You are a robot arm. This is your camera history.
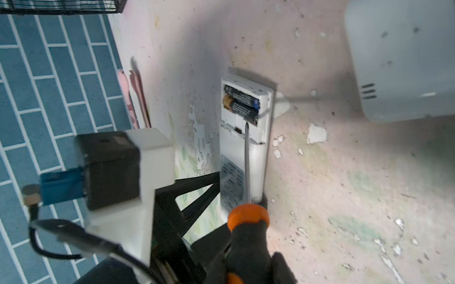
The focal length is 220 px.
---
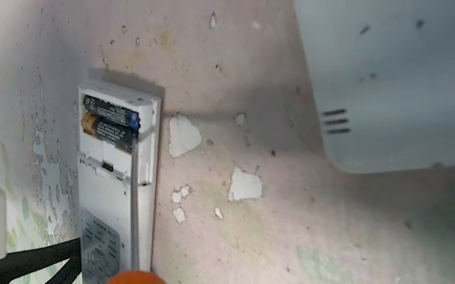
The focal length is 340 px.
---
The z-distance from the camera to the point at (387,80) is 9 centimeters.
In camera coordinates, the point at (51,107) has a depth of 22 centimeters.
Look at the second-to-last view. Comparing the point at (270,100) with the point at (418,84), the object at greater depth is the point at (270,100).
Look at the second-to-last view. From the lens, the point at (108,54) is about 58 centimeters away.
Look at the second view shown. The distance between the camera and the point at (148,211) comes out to 17 centimeters.
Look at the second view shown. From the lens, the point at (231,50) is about 14 centimeters away.
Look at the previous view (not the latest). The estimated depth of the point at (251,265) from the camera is 7 centimeters.
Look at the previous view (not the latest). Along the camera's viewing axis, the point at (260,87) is 16 centimeters out.
